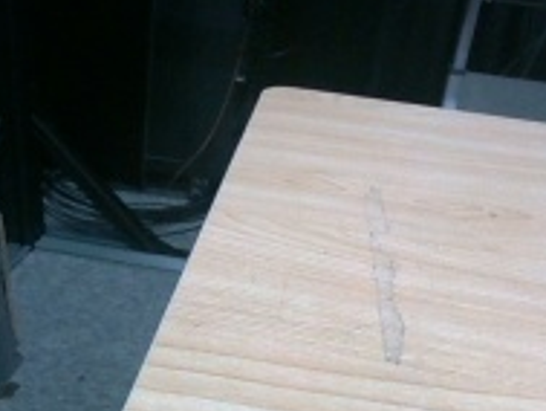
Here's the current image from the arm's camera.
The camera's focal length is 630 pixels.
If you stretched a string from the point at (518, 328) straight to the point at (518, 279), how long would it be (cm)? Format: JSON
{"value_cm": 3.9}
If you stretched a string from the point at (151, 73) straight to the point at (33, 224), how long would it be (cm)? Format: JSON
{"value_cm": 38.3}
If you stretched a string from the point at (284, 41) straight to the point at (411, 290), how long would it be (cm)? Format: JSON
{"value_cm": 101.5}
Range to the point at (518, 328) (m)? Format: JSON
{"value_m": 0.262}
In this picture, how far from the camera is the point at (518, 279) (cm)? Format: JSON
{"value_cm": 29.5}
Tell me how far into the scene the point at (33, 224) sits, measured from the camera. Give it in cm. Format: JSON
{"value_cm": 114.0}
